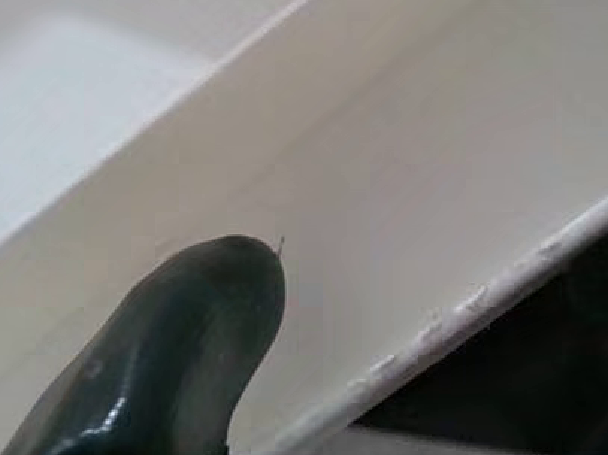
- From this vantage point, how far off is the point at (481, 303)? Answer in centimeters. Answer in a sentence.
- Its depth is about 8.8 centimeters.
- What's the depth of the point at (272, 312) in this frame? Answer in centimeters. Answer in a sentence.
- It's 9.3 centimeters away.
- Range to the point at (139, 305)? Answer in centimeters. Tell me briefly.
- Roughly 7.1 centimeters.
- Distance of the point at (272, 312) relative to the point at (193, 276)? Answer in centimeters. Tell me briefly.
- Estimated: 1.9 centimeters.
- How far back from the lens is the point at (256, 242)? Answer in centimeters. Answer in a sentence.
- The depth is 9.4 centimeters.
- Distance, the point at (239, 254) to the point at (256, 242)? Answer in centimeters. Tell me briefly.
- Estimated: 0.7 centimeters.
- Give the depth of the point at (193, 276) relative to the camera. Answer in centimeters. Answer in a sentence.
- I'd say 7.7 centimeters.
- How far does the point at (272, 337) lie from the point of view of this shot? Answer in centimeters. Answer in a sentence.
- That's 9.6 centimeters.
